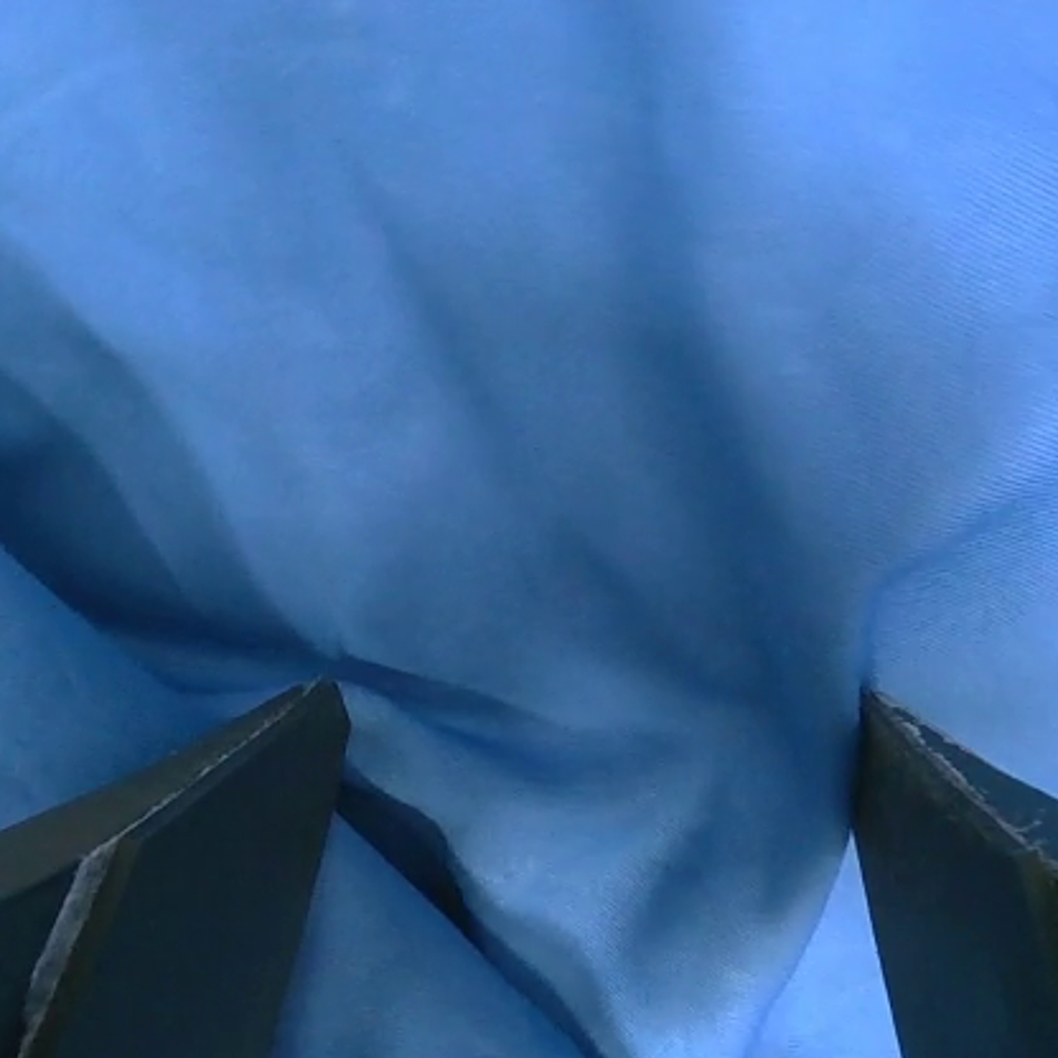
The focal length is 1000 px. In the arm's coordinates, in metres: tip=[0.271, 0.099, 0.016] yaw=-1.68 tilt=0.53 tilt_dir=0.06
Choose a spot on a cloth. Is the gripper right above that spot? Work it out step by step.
Cloth: at (611, 352)
Where the gripper would land: (587, 716)
Offset right in the image ~ 0.003 m
Offset up in the image ~ 0.054 m
Image right, in the arm's axes = (cos(yaw), sin(yaw)) = (cos(-1.68), sin(-1.68)) = (-0.109, -0.994)
Image up, in the arm's axes = (-sin(yaw), cos(yaw)) = (0.994, -0.109)
Move = offset right * image right + offset up * image up = 0.003 * (-0.109, -0.994) + 0.054 * (0.994, -0.109) = (0.053, -0.009) m
Target = tip + move = (0.271, 0.099) + (0.053, -0.009) = (0.324, 0.090) m
Distance to move = sqrt(0.053**2 + (-0.009)**2) = 0.054 m
Lined up (within 0.02 m)? 0.054 >= 0.02, so no
